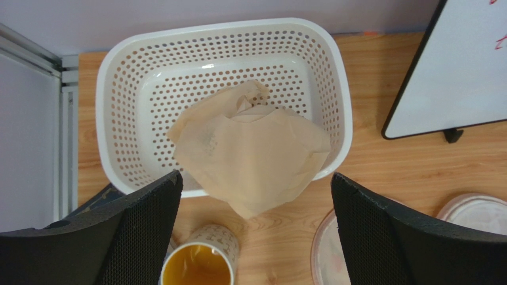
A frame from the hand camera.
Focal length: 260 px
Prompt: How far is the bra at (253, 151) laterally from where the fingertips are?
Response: 5 mm to the left

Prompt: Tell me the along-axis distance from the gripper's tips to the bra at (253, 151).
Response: 129 mm

